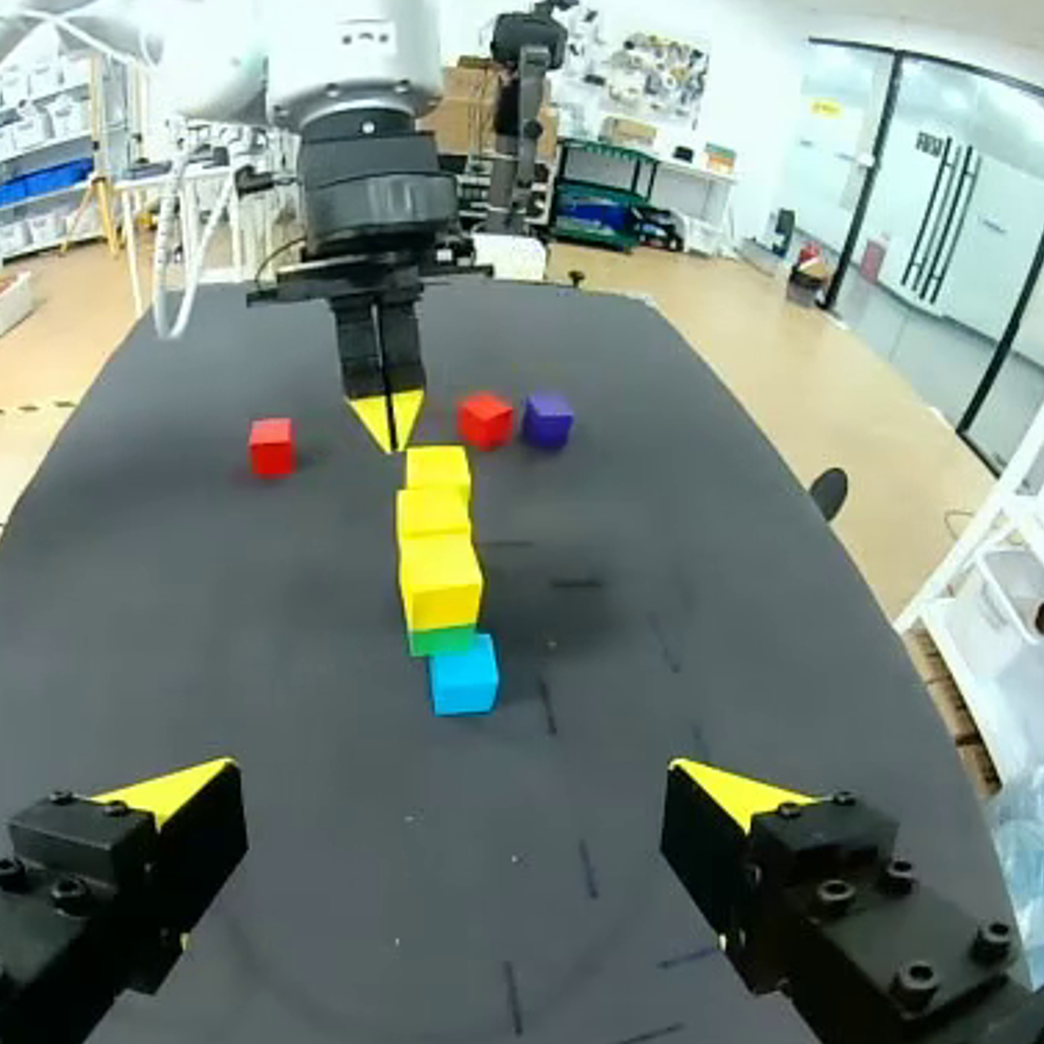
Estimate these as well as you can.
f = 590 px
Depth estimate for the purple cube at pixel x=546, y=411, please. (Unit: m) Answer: It's roughly 0.452 m from the lens.
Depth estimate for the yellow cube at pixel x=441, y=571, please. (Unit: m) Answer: It's roughly 0.245 m from the lens.
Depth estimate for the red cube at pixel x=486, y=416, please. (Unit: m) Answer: It's roughly 0.440 m from the lens.
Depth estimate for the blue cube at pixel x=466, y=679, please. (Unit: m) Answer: It's roughly 0.280 m from the lens.
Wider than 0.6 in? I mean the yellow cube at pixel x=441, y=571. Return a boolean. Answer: true
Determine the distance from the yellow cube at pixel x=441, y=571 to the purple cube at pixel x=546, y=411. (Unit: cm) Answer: Best guess: 25.2 cm.
